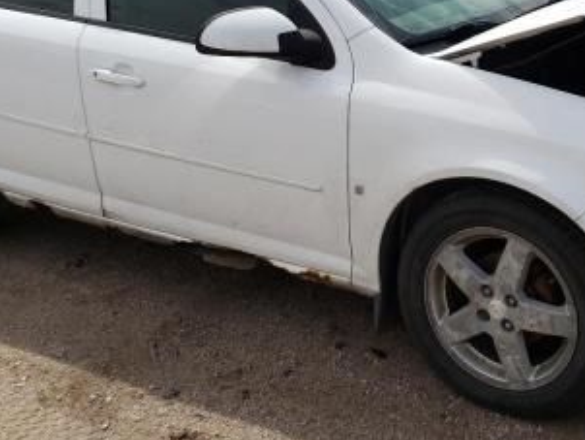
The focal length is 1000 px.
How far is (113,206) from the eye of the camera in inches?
159

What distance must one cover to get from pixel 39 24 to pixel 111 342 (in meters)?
1.29

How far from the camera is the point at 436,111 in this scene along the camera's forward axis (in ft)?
9.97

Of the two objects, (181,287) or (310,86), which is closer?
(310,86)

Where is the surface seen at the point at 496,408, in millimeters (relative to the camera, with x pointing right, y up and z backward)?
(651, -599, -3186)

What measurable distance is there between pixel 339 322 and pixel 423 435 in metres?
0.84

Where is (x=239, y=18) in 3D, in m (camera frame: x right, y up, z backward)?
(-0.17, 0.64, -3.19)

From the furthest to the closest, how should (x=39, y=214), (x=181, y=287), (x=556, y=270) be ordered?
(x=39, y=214) → (x=181, y=287) → (x=556, y=270)

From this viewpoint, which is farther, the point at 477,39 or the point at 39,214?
the point at 39,214

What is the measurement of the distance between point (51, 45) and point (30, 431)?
148 cm

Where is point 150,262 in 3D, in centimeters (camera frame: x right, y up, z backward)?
(-63, -19, -462)

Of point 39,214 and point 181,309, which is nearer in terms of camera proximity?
point 181,309

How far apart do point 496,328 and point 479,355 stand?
0.50 feet

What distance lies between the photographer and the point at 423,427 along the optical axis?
3.22 m

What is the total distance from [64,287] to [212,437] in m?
1.41

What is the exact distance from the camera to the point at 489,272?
124 inches

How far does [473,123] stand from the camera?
296cm

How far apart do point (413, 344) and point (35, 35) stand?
1.92 m

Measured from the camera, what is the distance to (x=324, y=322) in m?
3.94

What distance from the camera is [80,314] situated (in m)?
4.22

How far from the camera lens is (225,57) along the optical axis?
3.45 meters

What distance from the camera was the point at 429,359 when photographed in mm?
3344

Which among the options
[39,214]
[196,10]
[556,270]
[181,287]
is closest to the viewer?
[556,270]
